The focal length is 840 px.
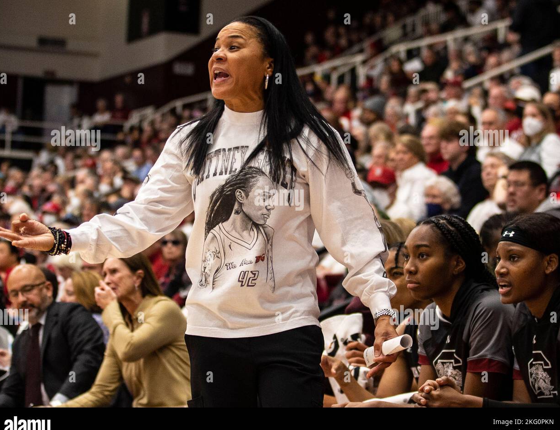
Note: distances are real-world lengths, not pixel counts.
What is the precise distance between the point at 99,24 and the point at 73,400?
1655cm

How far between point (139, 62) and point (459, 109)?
37.0ft

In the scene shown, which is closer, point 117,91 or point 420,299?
point 420,299

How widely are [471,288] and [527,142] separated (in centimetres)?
349

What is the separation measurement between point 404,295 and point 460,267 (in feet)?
1.50

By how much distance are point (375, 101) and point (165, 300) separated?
6.09m

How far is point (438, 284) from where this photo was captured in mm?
2761

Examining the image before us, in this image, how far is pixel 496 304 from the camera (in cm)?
271

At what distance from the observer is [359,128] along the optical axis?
307 inches

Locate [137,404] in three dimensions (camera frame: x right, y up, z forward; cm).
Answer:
(-63, -83, 371)

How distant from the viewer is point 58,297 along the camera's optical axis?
18.3 ft

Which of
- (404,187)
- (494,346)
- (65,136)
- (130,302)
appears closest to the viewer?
(494,346)

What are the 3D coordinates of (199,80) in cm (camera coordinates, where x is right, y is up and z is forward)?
(-164, 274, 1717)

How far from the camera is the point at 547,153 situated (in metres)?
5.62

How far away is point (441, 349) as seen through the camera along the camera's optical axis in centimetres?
282

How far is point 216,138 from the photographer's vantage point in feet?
7.46

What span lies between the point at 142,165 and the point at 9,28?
30.4ft

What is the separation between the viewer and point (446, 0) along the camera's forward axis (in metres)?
13.2

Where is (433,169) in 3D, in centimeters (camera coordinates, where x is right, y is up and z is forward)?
(118, 35, 647)

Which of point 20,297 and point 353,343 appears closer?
point 353,343

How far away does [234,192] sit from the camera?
2145mm

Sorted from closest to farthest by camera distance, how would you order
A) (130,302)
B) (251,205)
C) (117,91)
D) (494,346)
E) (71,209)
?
(251,205), (494,346), (130,302), (71,209), (117,91)

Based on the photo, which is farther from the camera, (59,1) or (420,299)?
(59,1)
